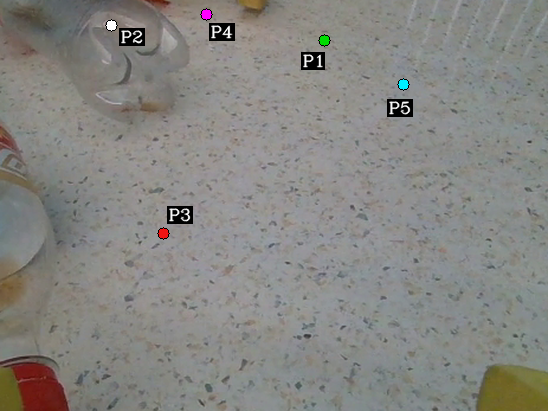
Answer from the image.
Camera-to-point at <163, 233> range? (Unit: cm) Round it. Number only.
21
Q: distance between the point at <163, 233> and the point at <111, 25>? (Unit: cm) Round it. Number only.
11
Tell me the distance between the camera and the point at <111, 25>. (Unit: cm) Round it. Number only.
23
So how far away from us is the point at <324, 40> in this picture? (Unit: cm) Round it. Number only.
33
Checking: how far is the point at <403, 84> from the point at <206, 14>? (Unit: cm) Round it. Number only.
15
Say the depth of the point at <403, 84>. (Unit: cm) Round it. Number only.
30
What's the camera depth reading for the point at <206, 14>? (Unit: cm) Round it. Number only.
35
